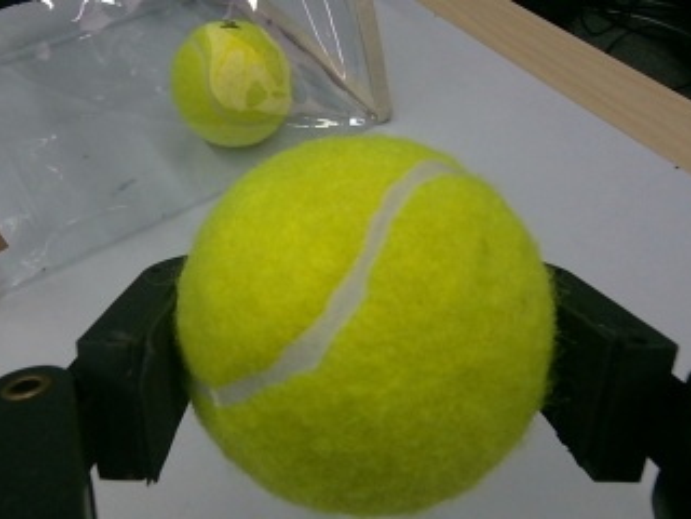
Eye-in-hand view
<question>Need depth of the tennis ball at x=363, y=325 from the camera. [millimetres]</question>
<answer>The depth is 60mm.</answer>
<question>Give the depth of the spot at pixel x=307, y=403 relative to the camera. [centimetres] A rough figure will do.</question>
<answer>About 6cm.</answer>
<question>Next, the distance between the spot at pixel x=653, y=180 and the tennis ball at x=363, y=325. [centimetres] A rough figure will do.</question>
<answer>Just about 28cm.</answer>
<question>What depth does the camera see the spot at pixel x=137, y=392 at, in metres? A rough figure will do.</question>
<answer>The spot at pixel x=137, y=392 sits about 0.07m away.</answer>
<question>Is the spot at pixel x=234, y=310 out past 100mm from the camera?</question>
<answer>No</answer>
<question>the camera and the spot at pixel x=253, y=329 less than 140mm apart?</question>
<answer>Yes</answer>
